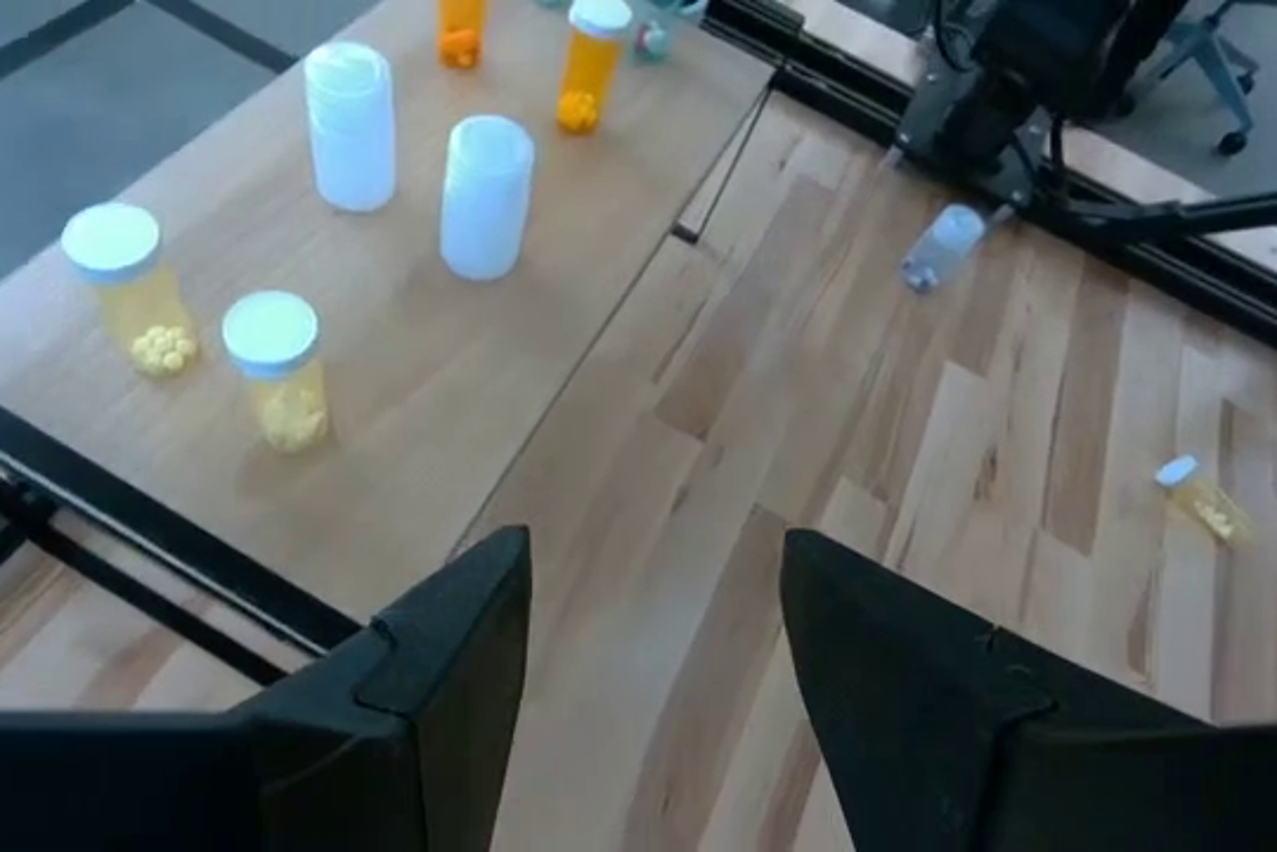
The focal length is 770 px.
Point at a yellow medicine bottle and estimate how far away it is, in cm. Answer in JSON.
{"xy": [109, 237], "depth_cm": 22.9}
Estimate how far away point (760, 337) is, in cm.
54.2
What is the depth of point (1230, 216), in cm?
60.2
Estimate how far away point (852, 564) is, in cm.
9.1
